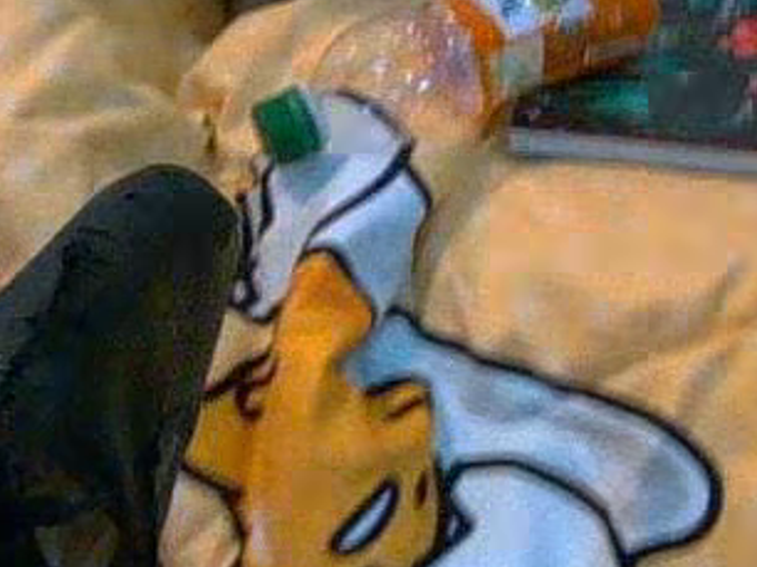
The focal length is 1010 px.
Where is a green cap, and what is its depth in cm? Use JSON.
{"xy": [283, 117], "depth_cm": 39.9}
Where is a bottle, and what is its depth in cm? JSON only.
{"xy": [444, 65], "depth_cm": 44.3}
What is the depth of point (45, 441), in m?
0.064
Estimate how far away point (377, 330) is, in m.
0.370
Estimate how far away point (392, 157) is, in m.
0.412
